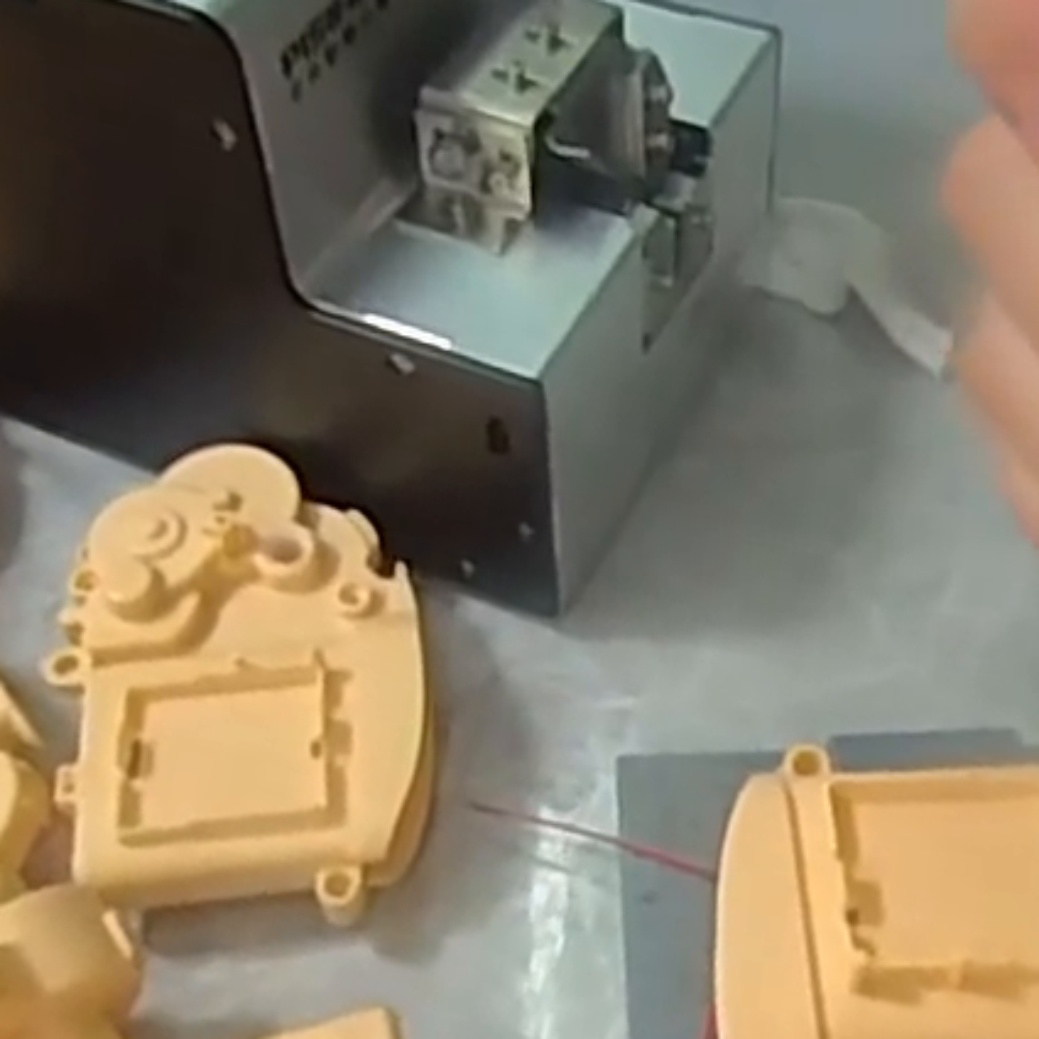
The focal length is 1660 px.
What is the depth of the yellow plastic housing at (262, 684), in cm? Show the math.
Edge pixels: (238, 444), (238, 900)
True size ≈ 9.4 cm
Size in the image = 900 - 444 = 456 px
Distance from the camera = focal length × true size / size in the image = 1660 × 9.4 / 456 = 34.2 cm
